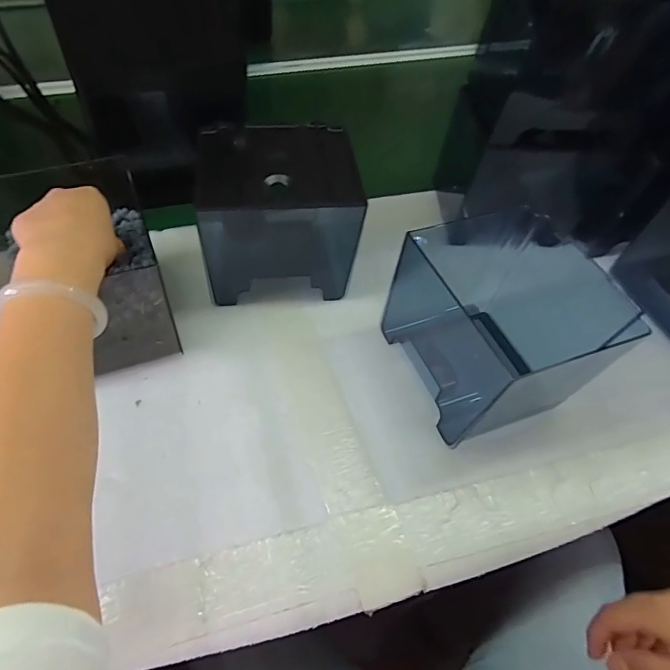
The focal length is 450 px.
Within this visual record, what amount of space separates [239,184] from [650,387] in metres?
0.48

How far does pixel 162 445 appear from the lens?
0.40 m

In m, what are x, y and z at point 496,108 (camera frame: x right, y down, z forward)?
(0.160, -0.228, 0.468)

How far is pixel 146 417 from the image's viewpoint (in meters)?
0.41

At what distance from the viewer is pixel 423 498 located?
0.40m

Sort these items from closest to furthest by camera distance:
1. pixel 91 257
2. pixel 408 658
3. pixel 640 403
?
pixel 91 257 → pixel 640 403 → pixel 408 658

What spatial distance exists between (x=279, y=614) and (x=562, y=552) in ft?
1.71

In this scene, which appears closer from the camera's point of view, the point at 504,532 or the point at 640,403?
the point at 504,532

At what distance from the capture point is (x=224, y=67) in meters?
0.74

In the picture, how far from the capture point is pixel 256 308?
0.50 meters

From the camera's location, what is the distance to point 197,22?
66.9 cm

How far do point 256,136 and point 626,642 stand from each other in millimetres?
552

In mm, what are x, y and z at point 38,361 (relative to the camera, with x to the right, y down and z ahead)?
(-159, 14, 226)

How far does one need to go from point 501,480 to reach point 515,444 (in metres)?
0.05

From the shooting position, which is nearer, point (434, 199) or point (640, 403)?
point (640, 403)

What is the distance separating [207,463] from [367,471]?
0.478ft

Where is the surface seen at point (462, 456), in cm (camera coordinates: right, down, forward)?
(11.8, 11.5, 43.3)

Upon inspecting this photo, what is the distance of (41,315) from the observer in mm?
243

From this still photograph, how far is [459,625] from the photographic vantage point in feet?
3.47

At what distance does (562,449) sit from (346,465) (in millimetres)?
215

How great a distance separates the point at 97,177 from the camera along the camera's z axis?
531mm

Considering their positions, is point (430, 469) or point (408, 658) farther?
point (408, 658)

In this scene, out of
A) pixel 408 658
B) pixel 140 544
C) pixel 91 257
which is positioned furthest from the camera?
pixel 408 658
